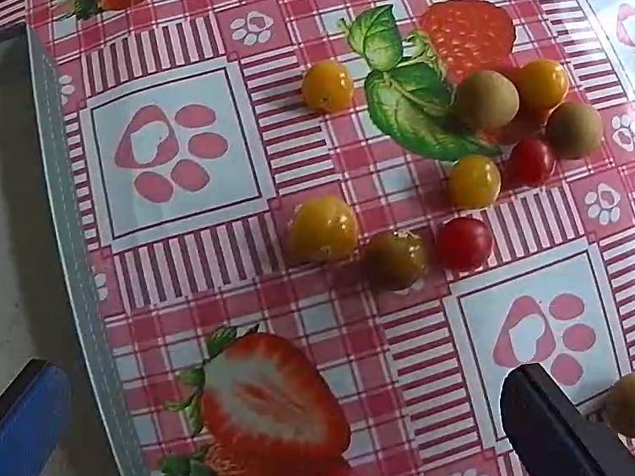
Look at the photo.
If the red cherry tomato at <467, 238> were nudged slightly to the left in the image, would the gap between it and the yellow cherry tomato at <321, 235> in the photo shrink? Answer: yes
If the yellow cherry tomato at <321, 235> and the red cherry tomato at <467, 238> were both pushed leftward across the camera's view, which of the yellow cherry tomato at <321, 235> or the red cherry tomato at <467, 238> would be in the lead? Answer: the yellow cherry tomato
